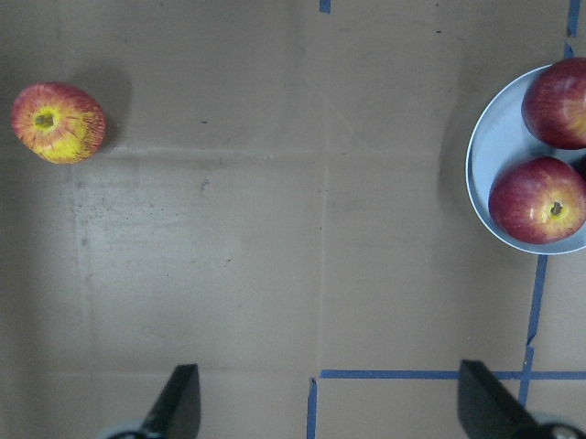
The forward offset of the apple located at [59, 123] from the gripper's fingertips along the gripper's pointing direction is 206 millimetres.
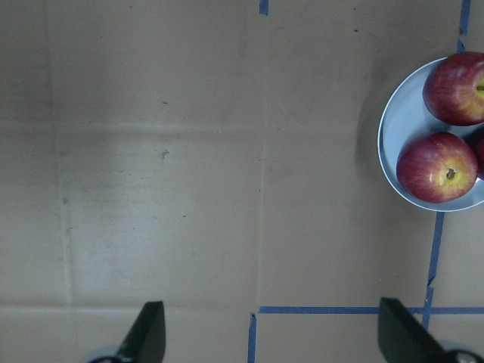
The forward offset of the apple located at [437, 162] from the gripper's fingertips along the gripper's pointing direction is 213 millimetres.
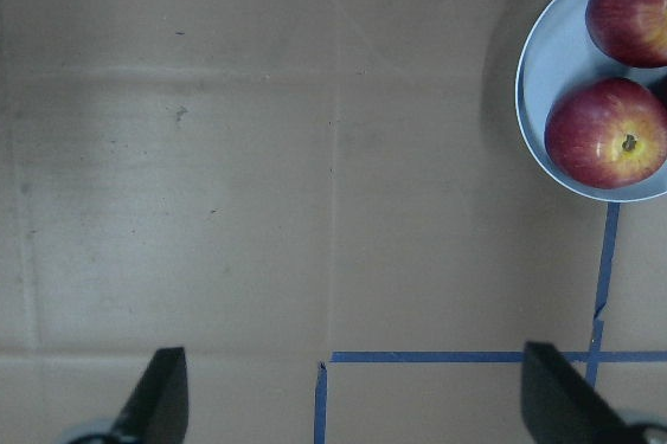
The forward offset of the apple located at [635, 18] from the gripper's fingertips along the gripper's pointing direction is 210 millimetres.
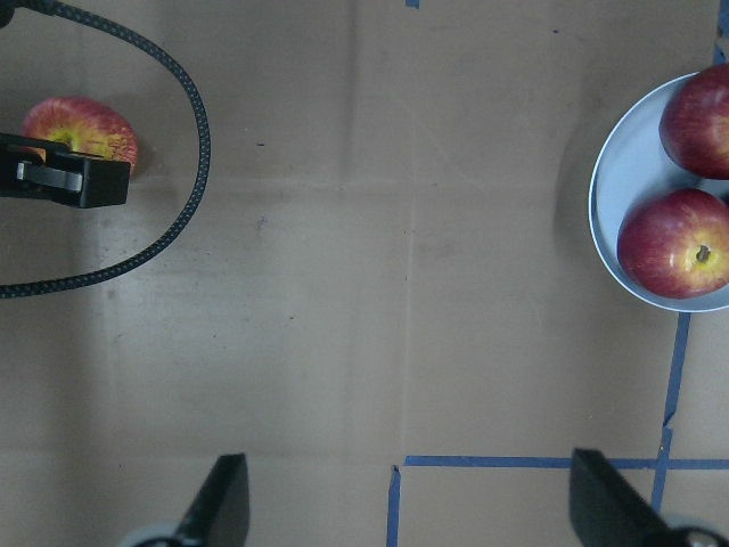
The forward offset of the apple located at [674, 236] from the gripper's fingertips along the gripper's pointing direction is 205 millimetres.
